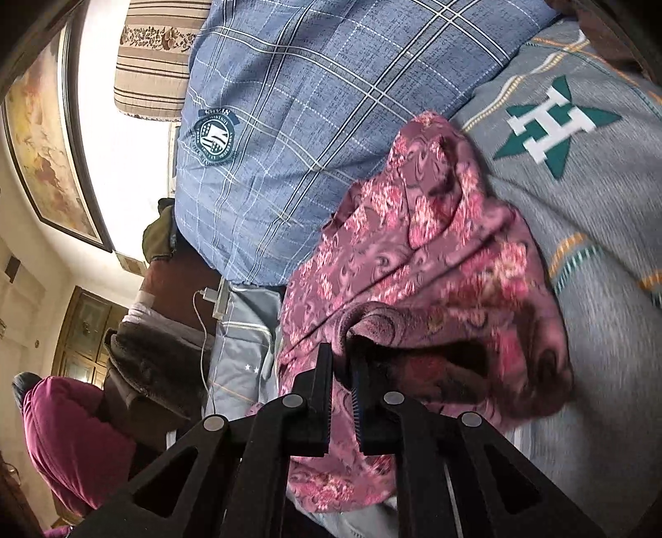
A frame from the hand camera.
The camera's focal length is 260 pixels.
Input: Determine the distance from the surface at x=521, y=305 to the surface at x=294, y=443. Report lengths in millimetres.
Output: 114 millimetres.
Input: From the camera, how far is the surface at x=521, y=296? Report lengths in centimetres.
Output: 9.8 centimetres.
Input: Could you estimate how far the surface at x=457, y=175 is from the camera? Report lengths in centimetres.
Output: 15.9 centimetres.
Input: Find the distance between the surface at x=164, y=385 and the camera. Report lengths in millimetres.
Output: 607 millimetres.
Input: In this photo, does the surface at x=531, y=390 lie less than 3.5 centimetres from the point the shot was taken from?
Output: No.
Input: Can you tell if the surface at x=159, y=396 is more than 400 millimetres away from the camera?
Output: Yes.
